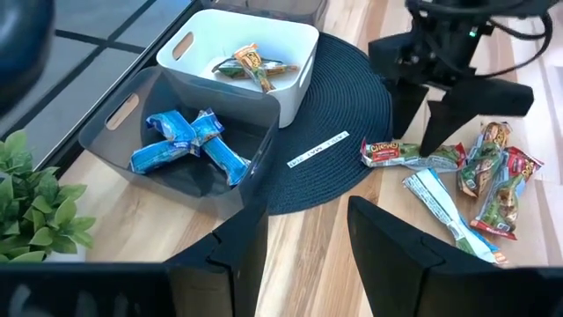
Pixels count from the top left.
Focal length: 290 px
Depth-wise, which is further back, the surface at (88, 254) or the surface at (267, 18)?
the surface at (267, 18)
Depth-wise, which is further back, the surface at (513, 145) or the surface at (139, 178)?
the surface at (513, 145)
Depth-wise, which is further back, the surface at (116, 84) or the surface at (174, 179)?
the surface at (116, 84)
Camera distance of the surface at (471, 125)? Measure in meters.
0.398 metres
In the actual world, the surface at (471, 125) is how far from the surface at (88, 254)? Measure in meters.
0.514 metres
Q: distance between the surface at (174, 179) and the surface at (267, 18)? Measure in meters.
0.261 metres
